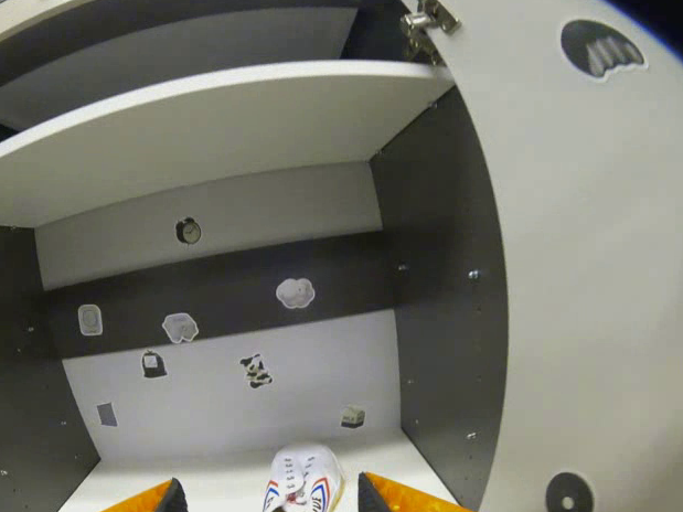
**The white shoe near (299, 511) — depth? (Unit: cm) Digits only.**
25.6

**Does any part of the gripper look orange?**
Yes, its fingers do.

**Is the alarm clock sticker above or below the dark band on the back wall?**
Above the dark band.

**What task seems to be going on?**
The gripper seems to be picking up or putting down a pair of white shoes in a cabinet.

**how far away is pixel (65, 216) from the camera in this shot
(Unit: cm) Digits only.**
38.9

